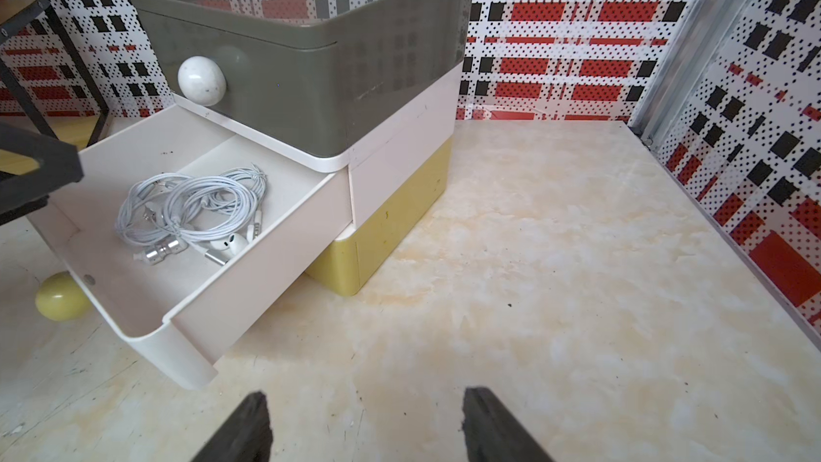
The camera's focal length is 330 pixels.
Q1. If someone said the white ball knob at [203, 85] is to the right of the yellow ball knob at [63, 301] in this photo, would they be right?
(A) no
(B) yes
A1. B

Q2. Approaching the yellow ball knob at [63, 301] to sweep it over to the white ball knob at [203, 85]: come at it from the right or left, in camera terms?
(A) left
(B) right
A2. A

